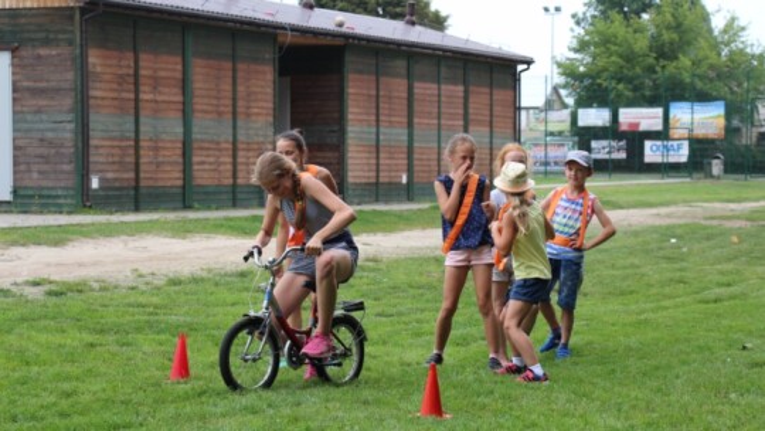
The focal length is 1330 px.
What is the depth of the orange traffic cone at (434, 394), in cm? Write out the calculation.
Edges: (434, 363), (429, 417)
Actual size ≈ 32.6 cm
Apparent size = sqrt((434 - 429)^2 + (417 - 363)^2) = 54 px
Distance = focal length * actual size / apparent size = 1330 * 32.6 / 54 = 802.9 cm
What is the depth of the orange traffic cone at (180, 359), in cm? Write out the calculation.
Edges: (180, 332), (184, 379)
Actual size ≈ 33.5 cm
Apparent size = sqrt((184 - 180)^2 + (379 - 332)^2) = 47 px
Distance = focal length * actual size / apparent size = 1330 * 33.5 / 47 = 948.0 cm
